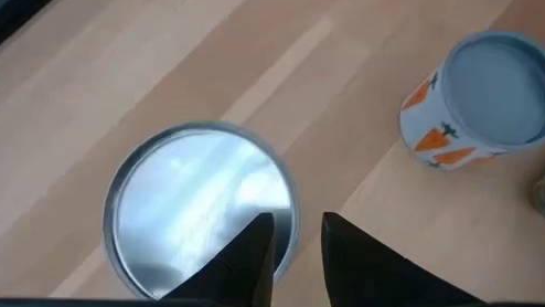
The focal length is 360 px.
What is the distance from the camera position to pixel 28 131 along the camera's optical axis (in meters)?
0.226

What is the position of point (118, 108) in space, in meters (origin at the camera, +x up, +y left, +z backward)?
(0.029, 0.101, -0.232)

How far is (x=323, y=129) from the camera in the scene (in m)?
0.235

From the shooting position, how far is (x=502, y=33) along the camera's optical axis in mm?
192

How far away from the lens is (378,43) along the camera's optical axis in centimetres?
25.2

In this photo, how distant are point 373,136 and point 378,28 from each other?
0.261 feet

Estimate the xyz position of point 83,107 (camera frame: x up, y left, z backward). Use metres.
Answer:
(0.030, 0.125, -0.231)

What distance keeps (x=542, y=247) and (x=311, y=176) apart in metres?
0.150

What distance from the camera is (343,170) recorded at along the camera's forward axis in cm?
22.9

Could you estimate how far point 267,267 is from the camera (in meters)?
0.075

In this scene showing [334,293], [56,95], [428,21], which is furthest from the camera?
[428,21]

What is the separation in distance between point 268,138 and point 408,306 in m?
0.180

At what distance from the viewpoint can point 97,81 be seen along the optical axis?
23.6 cm

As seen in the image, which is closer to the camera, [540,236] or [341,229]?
[341,229]

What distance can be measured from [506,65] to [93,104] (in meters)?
0.247

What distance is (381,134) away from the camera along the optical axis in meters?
0.236

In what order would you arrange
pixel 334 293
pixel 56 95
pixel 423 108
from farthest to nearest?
pixel 56 95 → pixel 423 108 → pixel 334 293

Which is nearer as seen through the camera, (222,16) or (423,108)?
(423,108)

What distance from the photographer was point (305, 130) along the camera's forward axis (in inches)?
9.22

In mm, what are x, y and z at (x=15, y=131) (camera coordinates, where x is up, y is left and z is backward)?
(14, 167, -225)

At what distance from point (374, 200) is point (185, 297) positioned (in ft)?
0.606

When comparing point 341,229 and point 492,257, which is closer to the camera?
point 341,229

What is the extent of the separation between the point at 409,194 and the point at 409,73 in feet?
0.274
